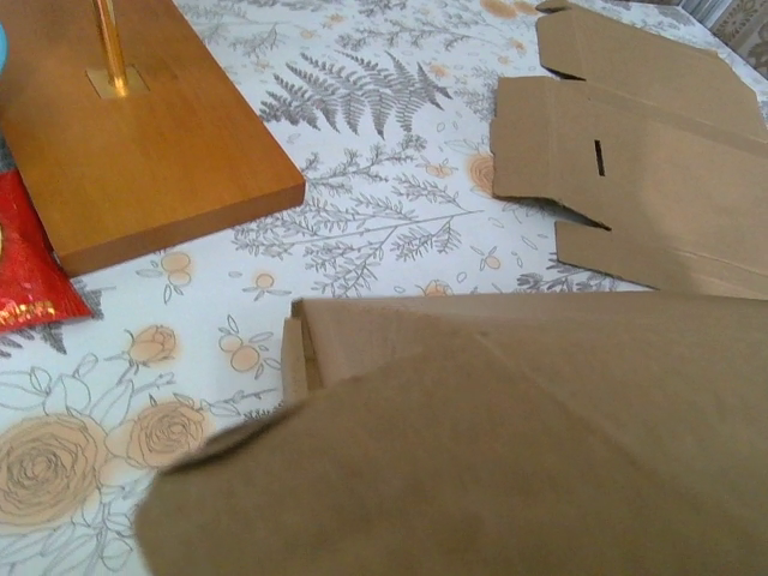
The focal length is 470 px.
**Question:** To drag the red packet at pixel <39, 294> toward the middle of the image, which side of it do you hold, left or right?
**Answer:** right

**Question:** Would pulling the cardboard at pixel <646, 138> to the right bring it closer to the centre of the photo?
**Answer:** no

